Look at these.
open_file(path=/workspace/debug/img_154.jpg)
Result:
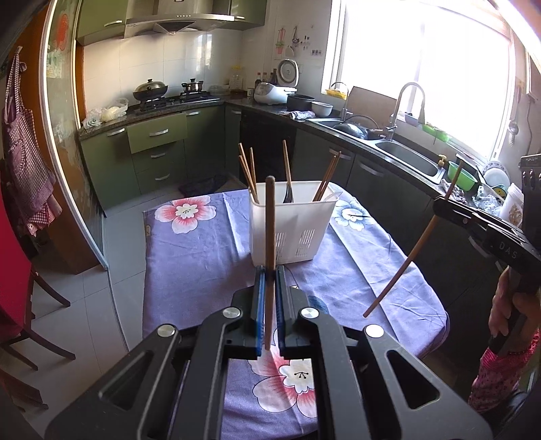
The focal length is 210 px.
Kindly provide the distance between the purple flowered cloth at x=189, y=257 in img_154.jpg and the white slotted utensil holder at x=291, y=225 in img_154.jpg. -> Roughly 22.4 centimetres
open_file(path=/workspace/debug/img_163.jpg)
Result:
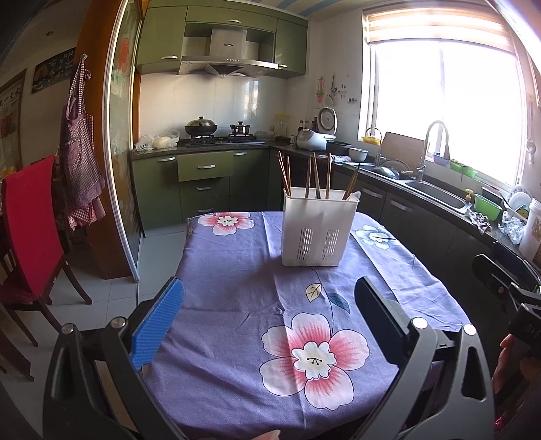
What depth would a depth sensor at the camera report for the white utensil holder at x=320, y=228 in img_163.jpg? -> Roughly 39.5 centimetres
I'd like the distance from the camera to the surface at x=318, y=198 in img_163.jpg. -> Roughly 41.5 centimetres
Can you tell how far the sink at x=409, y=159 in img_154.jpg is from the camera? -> Roughly 99.6 centimetres
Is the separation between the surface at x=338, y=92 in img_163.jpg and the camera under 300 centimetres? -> Yes
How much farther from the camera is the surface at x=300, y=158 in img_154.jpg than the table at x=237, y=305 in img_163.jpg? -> 85.5 centimetres
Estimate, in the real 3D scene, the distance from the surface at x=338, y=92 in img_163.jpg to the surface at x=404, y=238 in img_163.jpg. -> Roughly 156.0 centimetres
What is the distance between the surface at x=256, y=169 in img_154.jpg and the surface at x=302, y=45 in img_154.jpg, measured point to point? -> Roughly 124.0 centimetres
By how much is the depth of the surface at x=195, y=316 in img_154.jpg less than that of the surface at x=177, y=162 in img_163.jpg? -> 127.7 centimetres
